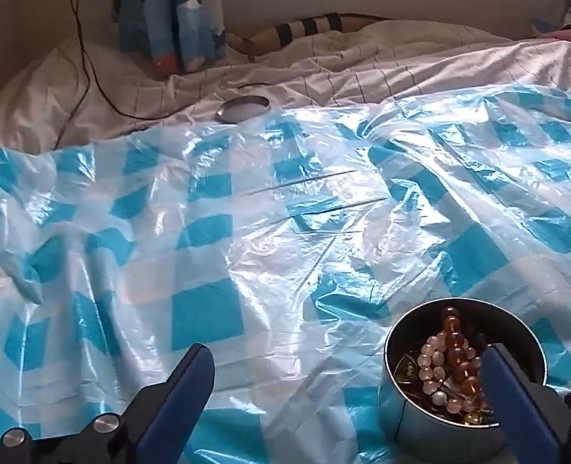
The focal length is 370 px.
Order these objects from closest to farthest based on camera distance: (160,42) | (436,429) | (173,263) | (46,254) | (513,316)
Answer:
(436,429) < (513,316) < (173,263) < (46,254) < (160,42)

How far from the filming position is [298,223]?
35.3 cm

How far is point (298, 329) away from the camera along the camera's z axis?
0.250m

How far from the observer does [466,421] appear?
0.156m

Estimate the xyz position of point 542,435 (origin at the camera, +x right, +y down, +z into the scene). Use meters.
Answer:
(0.058, 0.048, 0.060)

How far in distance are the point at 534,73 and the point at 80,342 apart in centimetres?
89.9

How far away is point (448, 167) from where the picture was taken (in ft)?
1.303

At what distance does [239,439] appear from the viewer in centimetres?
19.0

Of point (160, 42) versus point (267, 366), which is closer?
point (267, 366)

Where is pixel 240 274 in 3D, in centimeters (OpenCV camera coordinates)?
(-3.6, 3.3, 29.2)

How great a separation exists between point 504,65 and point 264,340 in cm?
76.7

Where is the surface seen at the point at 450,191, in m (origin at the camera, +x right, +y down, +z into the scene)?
(0.164, -0.042, 0.344)

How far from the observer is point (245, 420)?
197 mm

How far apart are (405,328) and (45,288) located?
0.346m

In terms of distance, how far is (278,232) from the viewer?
341 millimetres

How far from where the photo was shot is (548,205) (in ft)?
1.008

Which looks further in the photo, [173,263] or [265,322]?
[173,263]

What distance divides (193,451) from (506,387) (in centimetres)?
17.5

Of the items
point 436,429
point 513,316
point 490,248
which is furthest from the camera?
point 490,248

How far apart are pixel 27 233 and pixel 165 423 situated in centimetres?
39.4

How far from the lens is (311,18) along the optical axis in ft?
2.961

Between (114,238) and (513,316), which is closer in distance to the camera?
(513,316)
